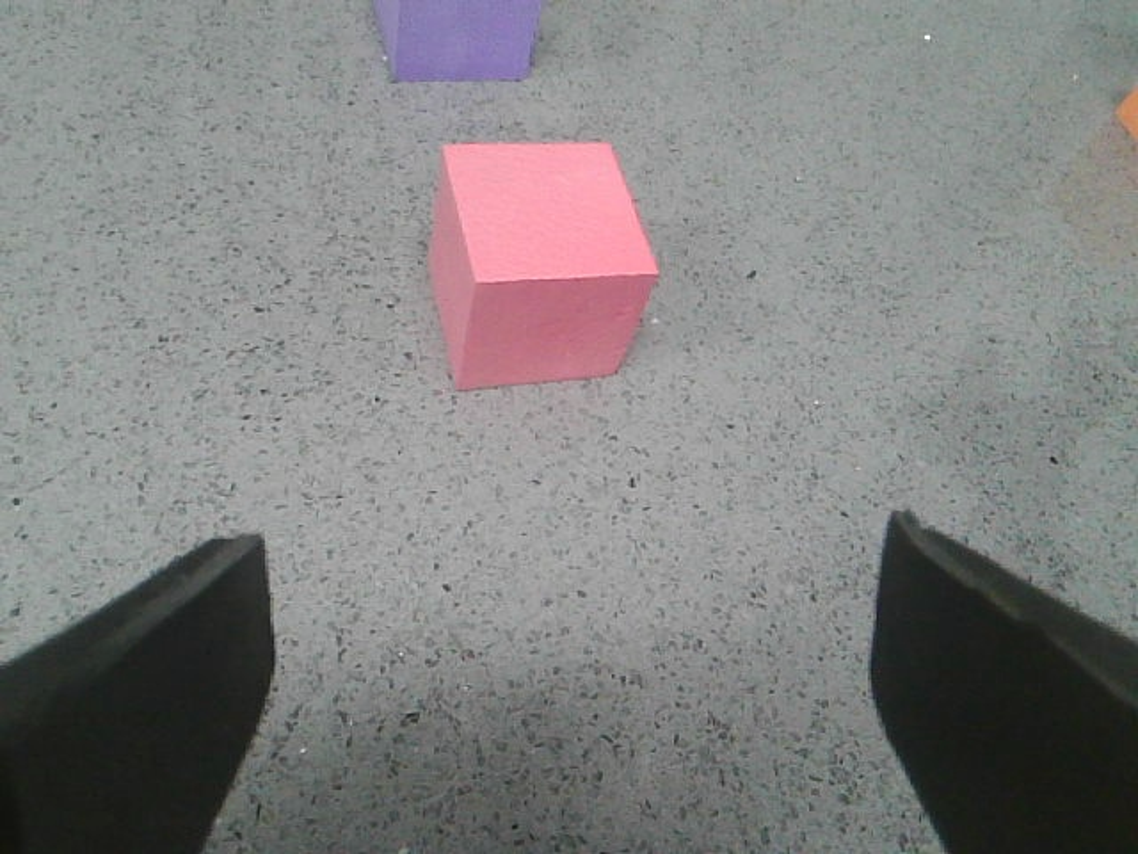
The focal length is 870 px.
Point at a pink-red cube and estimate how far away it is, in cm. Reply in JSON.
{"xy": [539, 258], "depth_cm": 26.7}
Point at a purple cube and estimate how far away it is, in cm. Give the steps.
Pixel: (456, 38)
Endpoints: (383, 40), (534, 40)
Apparent size = 534 − 383 = 151 px
True size ≈ 6.5 cm
Distance from the camera = focal length × true size / apparent size = 870 × 6.5 / 151 = 37.5 cm
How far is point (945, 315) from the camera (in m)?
0.371
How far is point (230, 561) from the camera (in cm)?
9.1
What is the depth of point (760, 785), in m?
0.248
